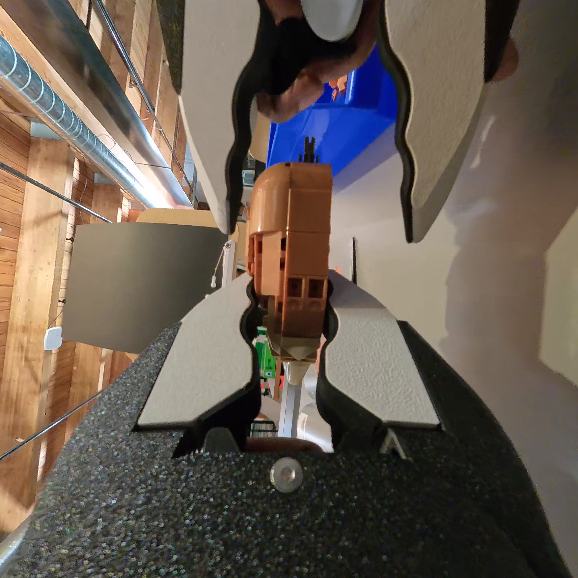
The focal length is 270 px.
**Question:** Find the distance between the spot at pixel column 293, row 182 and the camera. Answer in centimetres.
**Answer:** about 9.9 centimetres

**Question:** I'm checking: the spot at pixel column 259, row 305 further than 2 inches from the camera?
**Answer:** yes

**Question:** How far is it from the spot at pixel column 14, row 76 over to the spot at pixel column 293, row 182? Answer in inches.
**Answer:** about 117.0 inches

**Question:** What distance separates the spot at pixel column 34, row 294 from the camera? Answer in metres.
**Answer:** about 2.962 metres

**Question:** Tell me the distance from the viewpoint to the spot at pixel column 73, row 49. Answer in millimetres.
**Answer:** about 2278 millimetres

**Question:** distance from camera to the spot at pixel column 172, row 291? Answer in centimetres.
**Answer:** about 57.3 centimetres

